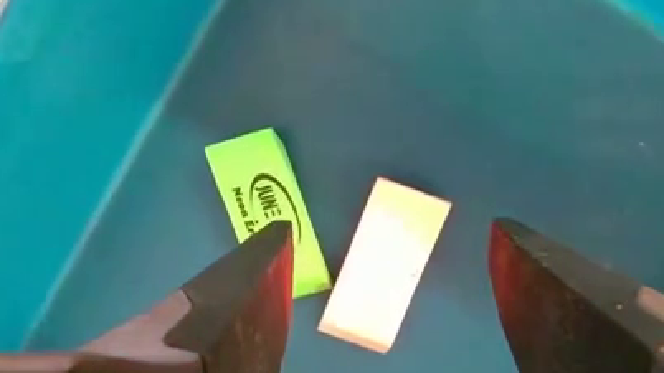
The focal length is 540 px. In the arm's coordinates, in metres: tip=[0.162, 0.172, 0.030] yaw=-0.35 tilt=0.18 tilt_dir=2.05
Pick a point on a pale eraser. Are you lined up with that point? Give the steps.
Pale eraser: pixel (385, 266)
Going straight down, the gripper lands at: (404, 189)
Offset right in the picture ≈ -0.004 m
Offset up in the picture ≈ -0.022 m
Picture right, in the arm's axes = (cos(yaw), sin(yaw)) = (cos(-0.35), sin(-0.35)) = (0.939, -0.343)
Picture up, in the arm's axes = (-sin(yaw), cos(yaw)) = (0.343, 0.939)
Move = offset right × picture right + offset up × picture up = -0.004 × (0.939, -0.343) + (-0.022) × (0.343, 0.939) = (-0.011, -0.019) m
Goal = tip + move = (0.162, 0.172) + (-0.011, -0.019) = (0.151, 0.153) m
Length of the move = √((-0.011)² + (-0.019)²) = 0.022 m
Lined up (within 0.02 m)? 0.022 ≥ 0.02, so no
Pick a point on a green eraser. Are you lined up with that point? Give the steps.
Green eraser: pixel (258, 202)
Going straight down, the gripper lands at: (404, 189)
Offset right in the picture ≈ -0.038 m
Offset up in the picture ≈ -0.004 m
Picture right, in the arm's axes = (cos(yaw), sin(yaw)) = (cos(-0.35), sin(-0.35)) = (0.939, -0.343)
Picture up, in the arm's axes = (-sin(yaw), cos(yaw)) = (0.343, 0.939)
Move = offset right × picture right + offset up × picture up = -0.038 × (0.939, -0.343) + (-0.004) × (0.343, 0.939) = (-0.037, 0.009) m
Goal = tip + move = (0.162, 0.172) + (-0.037, 0.009) = (0.125, 0.181) m
Length of the move = √((-0.037)² + 0.009²) = 0.038 m
Lined up (within 0.02 m)? 0.038 ≥ 0.02, so no
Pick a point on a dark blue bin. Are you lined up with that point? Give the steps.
Dark blue bin: pixel (602, 99)
Going straight down, the gripper lands at: (404, 189)
Offset right in the picture ≈ 0.051 m
Offset up in the picture ≈ 0.024 m
Picture right, in the arm's axes = (cos(yaw), sin(yaw)) = (cos(-0.35), sin(-0.35)) = (0.939, -0.343)
Picture up, in the arm's axes = (-sin(yaw), cos(yaw)) = (0.343, 0.939)
Move = offset right × picture right + offset up × picture up = 0.051 × (0.939, -0.343) + 0.024 × (0.343, 0.939) = (0.056, 0.005) m
Goal = tip + move = (0.162, 0.172) + (0.056, 0.005) = (0.218, 0.177) m
Length of the move = √(0.056² + 0.005²) = 0.056 m
Lined up (within 0.02 m)? 0.056 ≥ 0.02, so no
